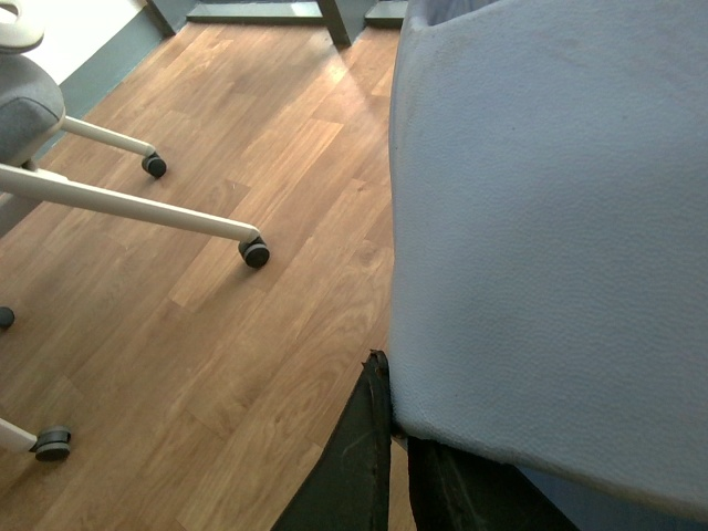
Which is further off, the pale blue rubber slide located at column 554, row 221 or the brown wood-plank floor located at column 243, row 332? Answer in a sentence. My answer is the brown wood-plank floor.
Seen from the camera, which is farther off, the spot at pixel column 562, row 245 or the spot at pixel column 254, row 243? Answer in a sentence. That would be the spot at pixel column 254, row 243.
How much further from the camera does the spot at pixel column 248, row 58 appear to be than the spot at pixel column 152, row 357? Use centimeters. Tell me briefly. Looks like 48.1 centimeters.
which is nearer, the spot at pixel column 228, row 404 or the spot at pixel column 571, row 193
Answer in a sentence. The spot at pixel column 571, row 193 is nearer.
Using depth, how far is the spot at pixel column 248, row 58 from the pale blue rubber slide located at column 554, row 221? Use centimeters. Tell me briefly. Estimated: 144.0 centimeters.
